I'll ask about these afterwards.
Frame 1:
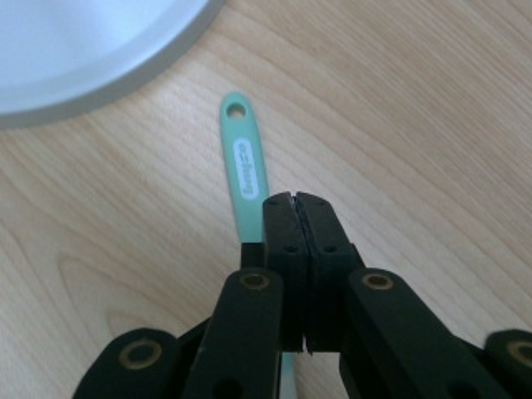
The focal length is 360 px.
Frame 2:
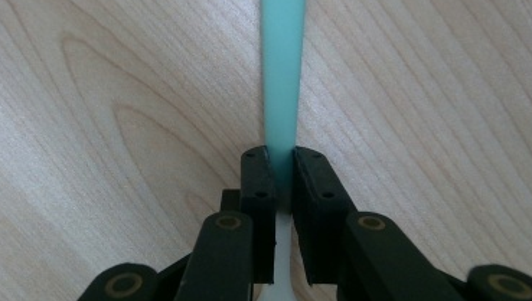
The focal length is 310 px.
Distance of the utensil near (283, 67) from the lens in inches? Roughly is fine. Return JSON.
{"result_in": 3}

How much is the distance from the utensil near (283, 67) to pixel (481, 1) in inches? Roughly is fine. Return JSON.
{"result_in": 3}

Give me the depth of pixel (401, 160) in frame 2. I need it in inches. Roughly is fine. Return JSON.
{"result_in": 5}

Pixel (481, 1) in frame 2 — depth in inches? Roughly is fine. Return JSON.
{"result_in": 4}

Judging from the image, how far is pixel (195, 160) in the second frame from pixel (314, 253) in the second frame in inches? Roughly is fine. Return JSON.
{"result_in": 2}

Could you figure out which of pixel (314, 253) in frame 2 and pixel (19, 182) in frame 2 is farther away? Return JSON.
{"result": "pixel (19, 182) in frame 2"}

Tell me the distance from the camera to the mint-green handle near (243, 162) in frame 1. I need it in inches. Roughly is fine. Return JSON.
{"result_in": 6}

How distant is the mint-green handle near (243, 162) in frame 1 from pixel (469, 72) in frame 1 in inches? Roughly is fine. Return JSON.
{"result_in": 4}

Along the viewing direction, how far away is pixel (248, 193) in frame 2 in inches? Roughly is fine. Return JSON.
{"result_in": 3}

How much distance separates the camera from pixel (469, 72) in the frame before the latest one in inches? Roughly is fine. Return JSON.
{"result_in": 6}

